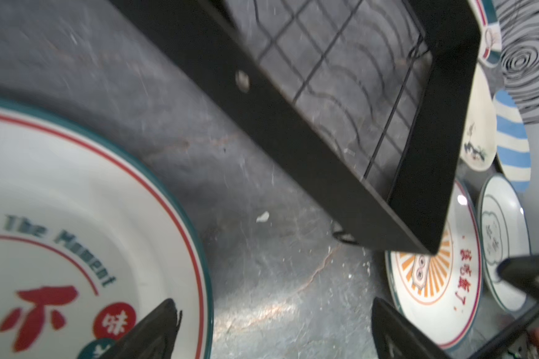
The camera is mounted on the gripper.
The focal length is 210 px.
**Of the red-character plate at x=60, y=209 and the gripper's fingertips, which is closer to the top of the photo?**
the red-character plate at x=60, y=209

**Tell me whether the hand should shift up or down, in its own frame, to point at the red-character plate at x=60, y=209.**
up

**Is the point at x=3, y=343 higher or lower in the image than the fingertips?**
lower

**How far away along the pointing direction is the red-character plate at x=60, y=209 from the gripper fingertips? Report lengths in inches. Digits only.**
1.3

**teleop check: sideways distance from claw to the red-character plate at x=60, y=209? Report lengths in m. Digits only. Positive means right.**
-0.111

